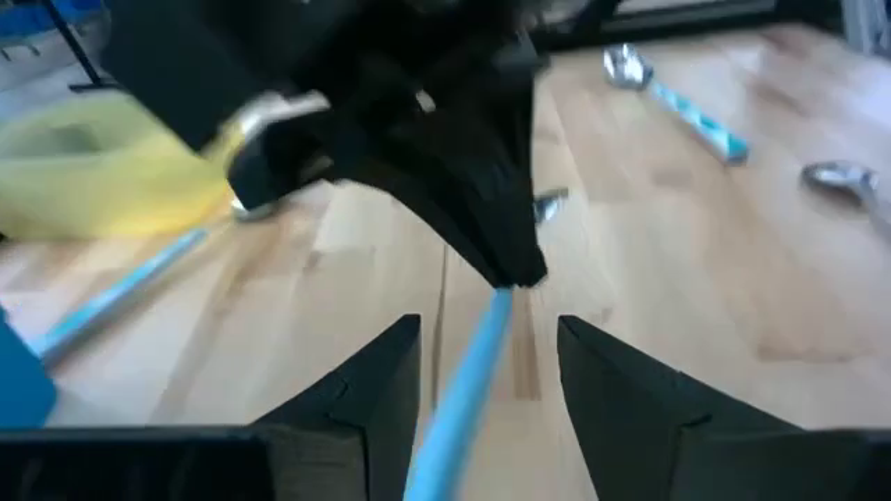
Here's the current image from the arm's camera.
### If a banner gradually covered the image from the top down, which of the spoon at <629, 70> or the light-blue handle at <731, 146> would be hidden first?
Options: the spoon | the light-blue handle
the spoon

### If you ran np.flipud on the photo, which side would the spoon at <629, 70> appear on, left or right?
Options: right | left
right

